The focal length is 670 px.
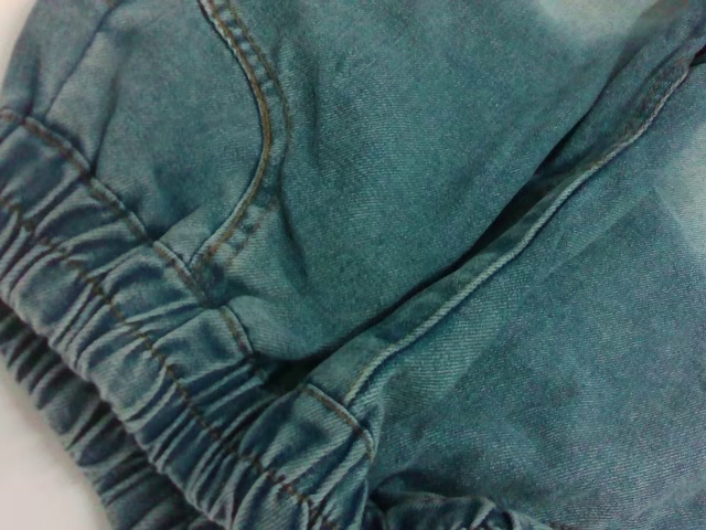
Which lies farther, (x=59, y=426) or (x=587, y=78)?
(x=587, y=78)

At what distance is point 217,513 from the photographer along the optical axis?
0.183 m

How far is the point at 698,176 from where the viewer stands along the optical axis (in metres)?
0.307

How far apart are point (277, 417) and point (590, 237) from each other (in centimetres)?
13.4

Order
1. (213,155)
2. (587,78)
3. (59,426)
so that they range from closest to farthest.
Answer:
(59,426) < (213,155) < (587,78)

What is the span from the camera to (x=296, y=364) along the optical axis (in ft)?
0.690

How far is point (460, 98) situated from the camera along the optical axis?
0.867 feet

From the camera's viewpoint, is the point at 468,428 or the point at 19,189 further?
the point at 468,428

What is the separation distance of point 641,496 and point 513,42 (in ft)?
0.608

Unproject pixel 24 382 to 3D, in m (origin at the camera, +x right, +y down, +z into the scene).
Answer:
(-0.089, 0.032, 0.189)

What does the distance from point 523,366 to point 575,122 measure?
10.0cm

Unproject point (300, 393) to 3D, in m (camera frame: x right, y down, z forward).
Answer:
(-0.014, 0.038, 0.204)

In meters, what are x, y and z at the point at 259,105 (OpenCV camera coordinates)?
(-0.030, -0.056, 0.233)

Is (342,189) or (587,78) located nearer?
(342,189)

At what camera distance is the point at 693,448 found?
0.259 meters

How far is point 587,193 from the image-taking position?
25.1 centimetres

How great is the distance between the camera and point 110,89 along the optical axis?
213mm

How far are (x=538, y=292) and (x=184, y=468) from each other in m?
0.145

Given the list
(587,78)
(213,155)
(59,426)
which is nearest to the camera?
(59,426)

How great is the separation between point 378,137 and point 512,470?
12.5cm

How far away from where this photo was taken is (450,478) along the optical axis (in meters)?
0.228

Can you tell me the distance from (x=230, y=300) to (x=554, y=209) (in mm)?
124

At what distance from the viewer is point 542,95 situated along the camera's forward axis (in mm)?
277
